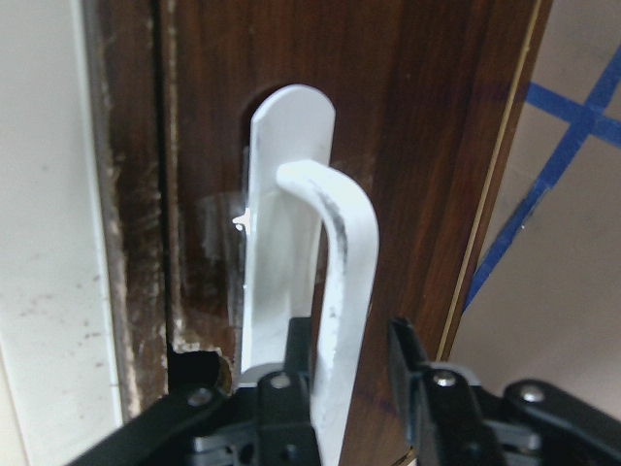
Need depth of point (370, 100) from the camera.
6.1 in.
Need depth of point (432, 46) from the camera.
6.6 in.
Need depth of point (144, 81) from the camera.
4.1 in.
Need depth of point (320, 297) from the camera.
6.4 in.
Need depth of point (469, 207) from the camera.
9.3 in.
